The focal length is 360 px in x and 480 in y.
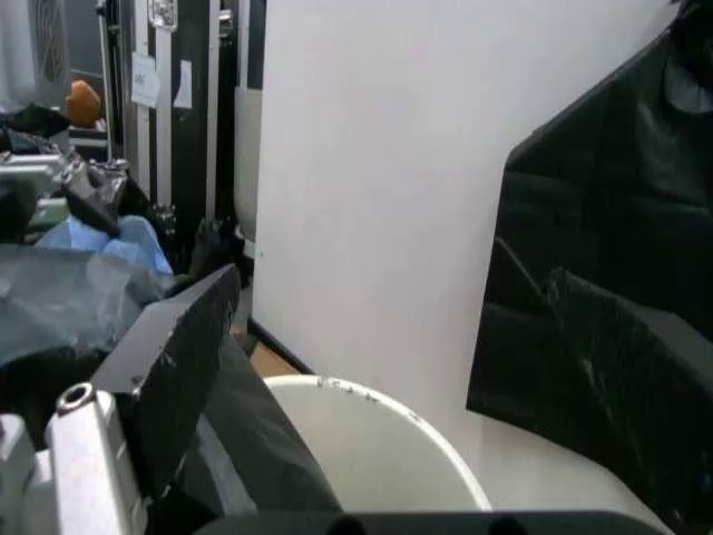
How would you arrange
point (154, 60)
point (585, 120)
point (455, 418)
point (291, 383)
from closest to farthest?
point (291, 383)
point (585, 120)
point (455, 418)
point (154, 60)

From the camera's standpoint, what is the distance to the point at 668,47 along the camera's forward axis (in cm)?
33.3

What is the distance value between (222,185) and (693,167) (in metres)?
1.149

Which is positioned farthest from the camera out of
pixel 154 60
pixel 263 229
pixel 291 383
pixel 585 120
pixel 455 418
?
pixel 154 60

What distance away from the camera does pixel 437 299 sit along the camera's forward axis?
0.545 m

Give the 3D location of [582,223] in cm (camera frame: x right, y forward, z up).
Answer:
(25.1, 39.5, 3.7)

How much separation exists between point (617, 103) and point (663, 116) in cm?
3.9

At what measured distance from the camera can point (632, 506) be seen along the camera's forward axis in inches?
16.43

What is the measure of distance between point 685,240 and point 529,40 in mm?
235

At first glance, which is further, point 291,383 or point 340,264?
point 340,264

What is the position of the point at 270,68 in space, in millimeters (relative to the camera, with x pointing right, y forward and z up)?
(-172, 756, 311)

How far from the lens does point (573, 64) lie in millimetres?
411

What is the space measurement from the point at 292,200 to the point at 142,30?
2.579 ft

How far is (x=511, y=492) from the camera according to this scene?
511 millimetres

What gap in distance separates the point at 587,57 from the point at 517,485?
417mm

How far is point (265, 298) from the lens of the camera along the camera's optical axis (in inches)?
31.74

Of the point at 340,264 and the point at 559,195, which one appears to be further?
the point at 340,264

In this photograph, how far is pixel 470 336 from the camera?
0.518 metres

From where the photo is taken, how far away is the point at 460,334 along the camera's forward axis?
20.73 inches

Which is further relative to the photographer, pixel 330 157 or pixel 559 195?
pixel 330 157

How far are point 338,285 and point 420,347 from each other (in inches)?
6.85

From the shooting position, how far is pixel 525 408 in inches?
18.22

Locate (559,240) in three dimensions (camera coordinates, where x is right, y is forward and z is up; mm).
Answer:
(235, 411, 24)
